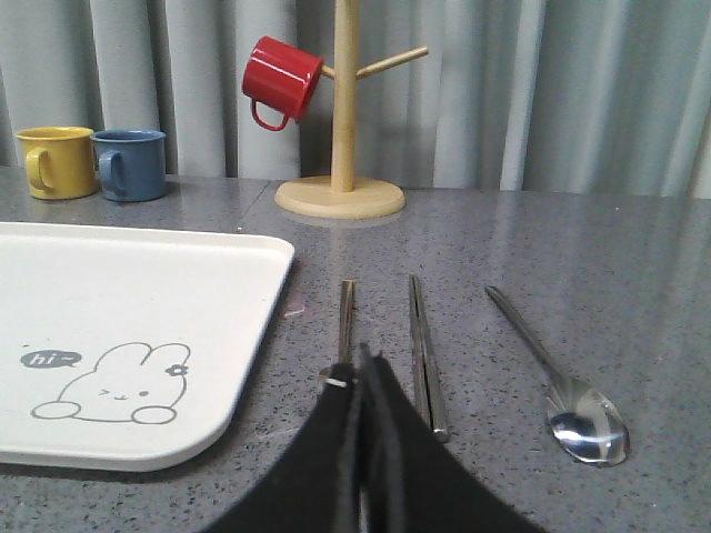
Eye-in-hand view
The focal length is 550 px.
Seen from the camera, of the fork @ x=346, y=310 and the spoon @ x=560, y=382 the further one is the fork.
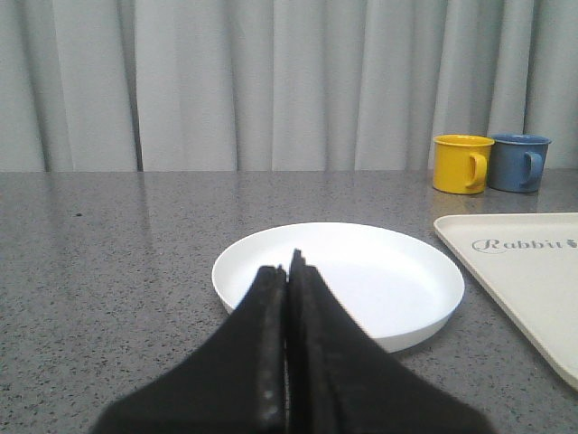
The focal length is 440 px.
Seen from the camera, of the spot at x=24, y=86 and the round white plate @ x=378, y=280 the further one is the spot at x=24, y=86.
